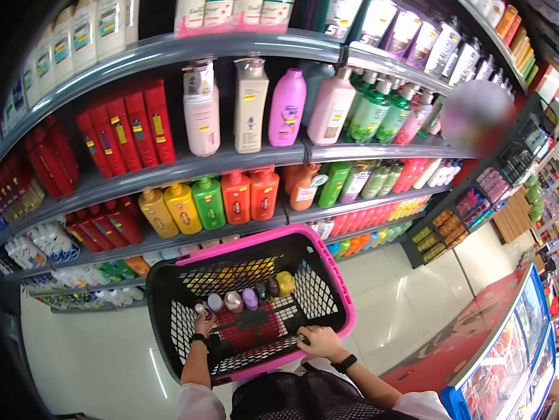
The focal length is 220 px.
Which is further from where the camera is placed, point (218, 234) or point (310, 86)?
point (218, 234)

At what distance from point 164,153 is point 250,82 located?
0.822 feet

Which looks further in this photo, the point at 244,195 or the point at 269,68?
the point at 269,68

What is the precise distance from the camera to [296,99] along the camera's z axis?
1.416 ft

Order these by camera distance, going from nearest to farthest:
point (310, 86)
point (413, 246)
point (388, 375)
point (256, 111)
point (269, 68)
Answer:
point (256, 111) → point (310, 86) → point (269, 68) → point (388, 375) → point (413, 246)

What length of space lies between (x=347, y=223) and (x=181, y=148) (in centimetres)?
89.6

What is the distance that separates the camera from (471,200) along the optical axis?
986 millimetres

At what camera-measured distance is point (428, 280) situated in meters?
1.44

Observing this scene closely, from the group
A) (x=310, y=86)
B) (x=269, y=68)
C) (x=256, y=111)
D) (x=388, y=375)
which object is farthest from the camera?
(x=388, y=375)

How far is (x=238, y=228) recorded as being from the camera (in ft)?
2.75

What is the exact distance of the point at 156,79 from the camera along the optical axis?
1.173ft

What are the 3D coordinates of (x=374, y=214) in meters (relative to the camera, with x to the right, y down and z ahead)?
(0.531, 0.021, 1.122)

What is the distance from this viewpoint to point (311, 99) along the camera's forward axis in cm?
52.2

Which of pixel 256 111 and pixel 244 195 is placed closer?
pixel 256 111

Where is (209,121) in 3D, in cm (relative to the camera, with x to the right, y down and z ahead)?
(-15.3, -18.4, 41.0)

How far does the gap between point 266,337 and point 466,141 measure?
1.69 metres

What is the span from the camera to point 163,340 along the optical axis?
1.458 ft

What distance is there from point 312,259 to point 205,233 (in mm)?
421

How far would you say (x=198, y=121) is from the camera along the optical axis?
398mm

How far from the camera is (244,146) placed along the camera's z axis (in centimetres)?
48.2

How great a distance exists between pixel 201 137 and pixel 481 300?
2436 mm

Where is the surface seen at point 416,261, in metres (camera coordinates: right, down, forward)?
(1.198, 0.456, 1.583)

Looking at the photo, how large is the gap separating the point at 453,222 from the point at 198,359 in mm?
1647
